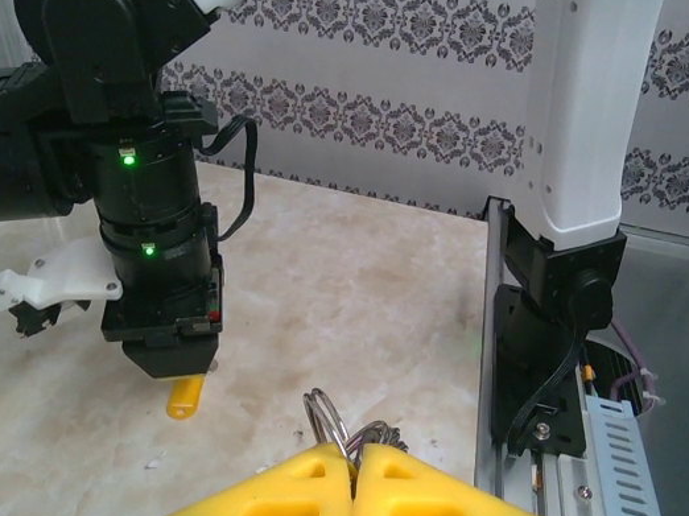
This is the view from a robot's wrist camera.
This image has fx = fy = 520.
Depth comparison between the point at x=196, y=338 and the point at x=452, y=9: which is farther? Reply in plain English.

My answer is the point at x=452, y=9.

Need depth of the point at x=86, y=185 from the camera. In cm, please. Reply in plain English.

Approximately 26.6 centimetres.

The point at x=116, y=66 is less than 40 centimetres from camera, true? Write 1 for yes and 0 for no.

1

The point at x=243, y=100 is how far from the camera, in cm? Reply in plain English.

Roughly 74.4 centimetres.

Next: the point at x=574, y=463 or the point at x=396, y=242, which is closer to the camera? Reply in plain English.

Looks like the point at x=574, y=463.

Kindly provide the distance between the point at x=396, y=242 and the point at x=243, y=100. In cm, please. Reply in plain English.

I get 31.9 centimetres.

